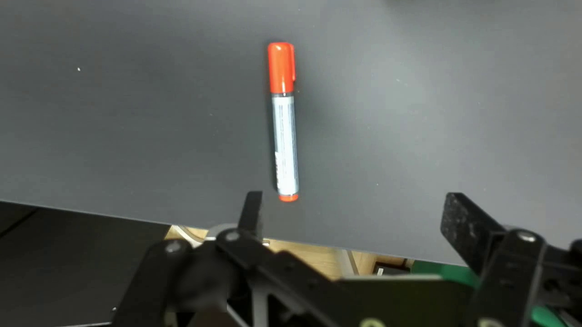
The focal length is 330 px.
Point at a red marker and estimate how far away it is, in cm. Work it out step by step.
Location: (285, 141)
Endpoints: (280, 42), (288, 201)
Span in the image = √((288 − 280)² + (201 − 42)²) = 159 px
Physical span ≈ 13.1 cm
Depth = focal length × physical span / span in the image = 330 × 13.1 / 159 = 27.2 cm
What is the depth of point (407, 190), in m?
0.309
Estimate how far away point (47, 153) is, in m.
0.281
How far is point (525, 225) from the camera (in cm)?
33.1
